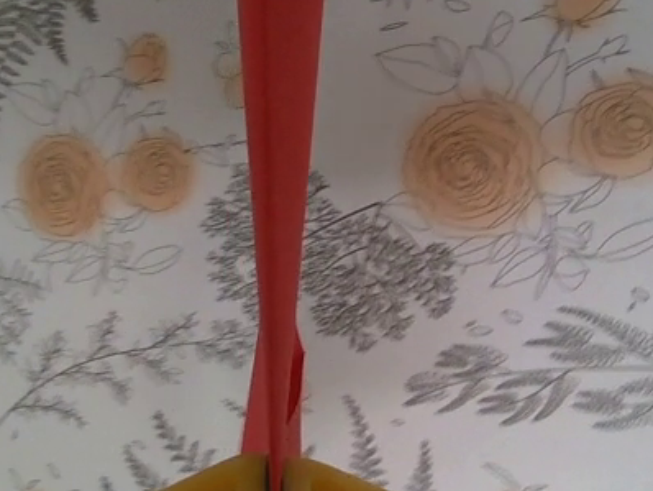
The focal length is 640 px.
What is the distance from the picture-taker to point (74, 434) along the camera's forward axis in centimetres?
23.9

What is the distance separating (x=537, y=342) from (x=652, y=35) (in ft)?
0.298

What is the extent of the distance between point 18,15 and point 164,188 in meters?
0.090

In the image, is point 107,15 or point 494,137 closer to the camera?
point 494,137

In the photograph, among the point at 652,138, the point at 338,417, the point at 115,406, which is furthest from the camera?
the point at 115,406

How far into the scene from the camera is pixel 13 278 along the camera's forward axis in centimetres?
24.2

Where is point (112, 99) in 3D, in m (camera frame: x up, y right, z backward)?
(0.053, -0.078, -0.226)

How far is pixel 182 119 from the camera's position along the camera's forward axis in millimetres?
219

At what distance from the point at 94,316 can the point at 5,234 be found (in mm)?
51

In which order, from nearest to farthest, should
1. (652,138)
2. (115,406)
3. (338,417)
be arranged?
1. (652,138)
2. (338,417)
3. (115,406)

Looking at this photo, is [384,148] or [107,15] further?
[107,15]

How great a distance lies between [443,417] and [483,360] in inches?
0.88

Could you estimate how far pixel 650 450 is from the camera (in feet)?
0.624

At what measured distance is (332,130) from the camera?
0.678ft

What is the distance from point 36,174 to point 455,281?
159mm

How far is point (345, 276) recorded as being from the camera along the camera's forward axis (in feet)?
0.685

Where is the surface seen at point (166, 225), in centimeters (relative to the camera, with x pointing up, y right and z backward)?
(0.7, -5.7, -22.4)

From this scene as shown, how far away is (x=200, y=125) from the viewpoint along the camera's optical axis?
21.8 cm

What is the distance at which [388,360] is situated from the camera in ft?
0.680

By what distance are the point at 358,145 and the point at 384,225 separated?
0.027 meters

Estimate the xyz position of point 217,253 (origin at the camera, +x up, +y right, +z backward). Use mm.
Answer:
(-3, -38, -220)

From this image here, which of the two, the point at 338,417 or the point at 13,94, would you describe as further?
the point at 13,94

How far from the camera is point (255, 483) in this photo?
0.262ft
